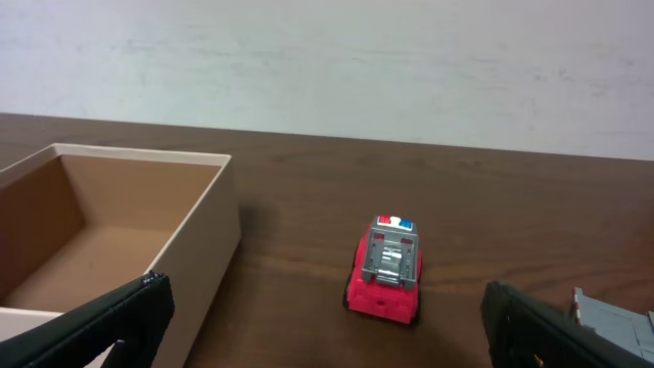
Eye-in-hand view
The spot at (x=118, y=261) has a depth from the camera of 33.0 cm.
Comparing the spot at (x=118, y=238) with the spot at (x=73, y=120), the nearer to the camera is the spot at (x=118, y=238).
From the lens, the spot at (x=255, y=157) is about 53.3 cm away.
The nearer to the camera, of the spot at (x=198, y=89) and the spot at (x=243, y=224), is the spot at (x=243, y=224).
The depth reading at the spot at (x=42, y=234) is 31.8 cm.
